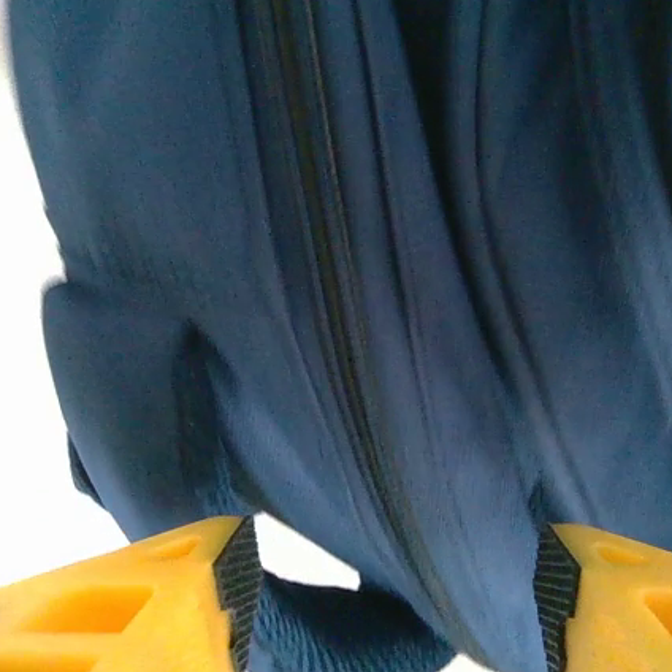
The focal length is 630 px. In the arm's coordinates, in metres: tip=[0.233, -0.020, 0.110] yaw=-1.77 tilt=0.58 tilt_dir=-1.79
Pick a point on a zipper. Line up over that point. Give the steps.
Zipper: pixel (274, 16)
Where the gripper would land: (326, 465)
Offset right in the picture ≈ 0.001 m
Offset up in the picture ≈ 0.073 m
Picture right, in the arm's axes = (cos(yaw), sin(yaw)) = (cos(-1.77), sin(-1.77)) = (-0.198, -0.980)
Picture up, in the arm's axes = (-sin(yaw), cos(yaw)) = (0.980, -0.198)
Move = offset right × picture right + offset up × picture up = 0.001 × (-0.198, -0.980) + 0.073 × (0.980, -0.198) = (0.071, -0.015) m
Target = tip + move = (0.233, -0.020) + (0.071, -0.015) = (0.304, -0.035) m
Length of the move = √(0.071² + (-0.015)²) = 0.073 m
Lined up before the move (within 0.02 m)? 0.073 ≥ 0.02, so no
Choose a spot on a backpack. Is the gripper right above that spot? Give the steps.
Backpack: pixel (465, 243)
Where the gripper would land: (326, 465)
Offset right in the picture ≈ 0.027 m
Offset up in the picture ≈ 0.037 m
Picture right, in the arm's axes = (cos(yaw), sin(yaw)) = (cos(-1.77), sin(-1.77)) = (-0.198, -0.980)
Picture up, in the arm's axes = (-sin(yaw), cos(yaw)) = (0.980, -0.198)
Move = offset right × picture right + offset up × picture up = 0.027 × (-0.198, -0.980) + 0.037 × (0.980, -0.198) = (0.031, -0.034) m
Target = tip + move = (0.233, -0.020) + (0.031, -0.034) = (0.264, -0.054) m
Length of the move = √(0.031² + (-0.034)²) = 0.046 m
Lined up (within 0.02 m)? 0.046 ≥ 0.02, so no
